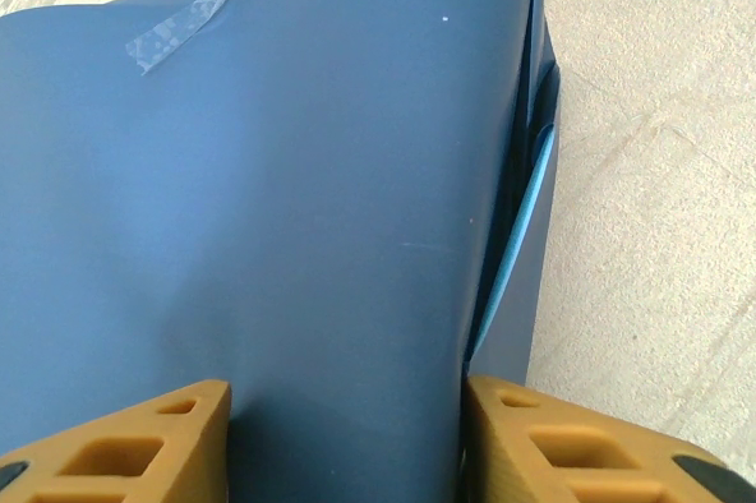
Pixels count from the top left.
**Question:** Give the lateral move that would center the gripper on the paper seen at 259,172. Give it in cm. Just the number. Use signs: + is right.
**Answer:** -1.8

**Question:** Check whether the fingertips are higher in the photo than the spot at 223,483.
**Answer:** yes

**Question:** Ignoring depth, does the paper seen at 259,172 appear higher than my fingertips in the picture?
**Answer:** yes

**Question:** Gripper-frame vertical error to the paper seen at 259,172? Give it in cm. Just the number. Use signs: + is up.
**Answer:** 3.6

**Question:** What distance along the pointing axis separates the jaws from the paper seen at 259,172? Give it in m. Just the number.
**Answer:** 0.027

